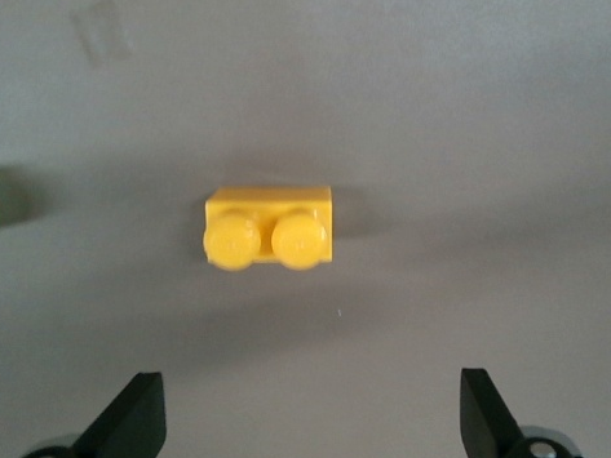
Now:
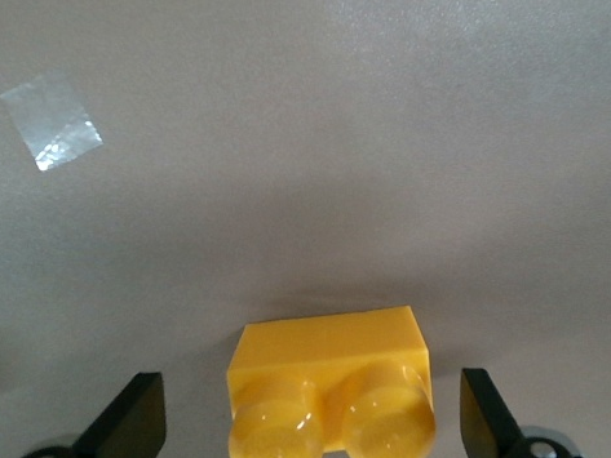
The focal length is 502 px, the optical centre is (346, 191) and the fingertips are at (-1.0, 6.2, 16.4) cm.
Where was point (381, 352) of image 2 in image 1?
[302, 201]
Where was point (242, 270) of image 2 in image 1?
[221, 148]
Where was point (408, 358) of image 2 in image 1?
[319, 206]
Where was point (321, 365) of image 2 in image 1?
[264, 206]
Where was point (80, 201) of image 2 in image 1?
[116, 91]
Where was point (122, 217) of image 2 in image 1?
[143, 104]
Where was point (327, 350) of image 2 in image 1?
[270, 199]
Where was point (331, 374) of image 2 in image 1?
[270, 212]
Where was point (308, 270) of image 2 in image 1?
[264, 154]
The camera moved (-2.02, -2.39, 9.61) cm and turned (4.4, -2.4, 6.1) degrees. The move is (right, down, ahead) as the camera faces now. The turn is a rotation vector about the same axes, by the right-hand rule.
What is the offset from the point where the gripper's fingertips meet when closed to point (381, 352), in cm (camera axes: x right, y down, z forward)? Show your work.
Same point in image 1: (302, 201)
Lens distortion: small
Without the rotation = (302, 201) rotated by (-4.4, 2.4, -6.1) degrees = (326, 243)
Disparity in y = 243 - 352 = -109 px
Pixels from centre = 243 - 191 = 52 px
Depth = (focal length * move down - pixels from centre * move ahead) / disparity = (502 * (-2.39) - 52 * 9.61) / (-109) = (-1199.78 - 499.72) / (-109) = -1699.5 / (-109) = 15.6 cm
Right of the camera = (x - centre x) * depth / focal length = (381 - 346) * 15.6 / 502 = 1.1 cm
Down from the camera = (y - centre y) * depth / focal length = (352 - 191) * 15.6 / 502 = 5.0 cm
Offset = (right, down, depth) - fingertips = (1.1, 5.0, 15.6) - (-1.0, 6.2, 16.4) = (2.1, -1.2, -0.8) cm
If I closed now, would that point be between the fingertips? maybe
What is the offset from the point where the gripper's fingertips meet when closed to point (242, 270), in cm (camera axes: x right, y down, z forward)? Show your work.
Same point in image 1: (221, 148)
Lens distortion: small
Without the rotation = (221, 148) rotated by (-4.4, 2.4, -6.1) degrees = (242, 199)
Disparity in y = 199 - 270 = -71 px
Pixels from centre = 199 - 191 = 8 px
Depth = (focal length * move down - pixels from centre * move ahead) / disparity = (502 * (-2.39) - 8 * 9.61) / (-71) = (-1199.78 - 76.88) / (-71) = -1276.66 / (-71) = 18.0 cm
Right of the camera = (x - centre x) * depth / focal length = (242 - 346) * 18.0 / 502 = -3.7 cm
Down from the camera = (y - centre y) * depth / focal length = (270 - 191) * 18.0 / 502 = 2.8 cm
Offset = (right, down, depth) - fingertips = (-3.7, 2.8, 18.0) - (-1.0, 6.2, 16.4) = (-2.7, -3.4, 1.6) cm
If I closed now, would that point be between the fingertips? no
